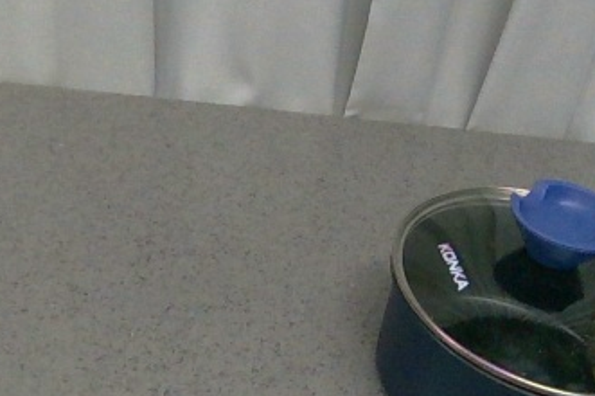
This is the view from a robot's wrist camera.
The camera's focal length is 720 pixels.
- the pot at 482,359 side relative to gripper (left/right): right
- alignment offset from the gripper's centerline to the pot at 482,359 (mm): right by 120 / down by 183
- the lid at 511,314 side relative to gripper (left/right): right
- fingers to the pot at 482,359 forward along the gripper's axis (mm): 180
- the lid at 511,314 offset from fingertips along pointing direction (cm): 20.7
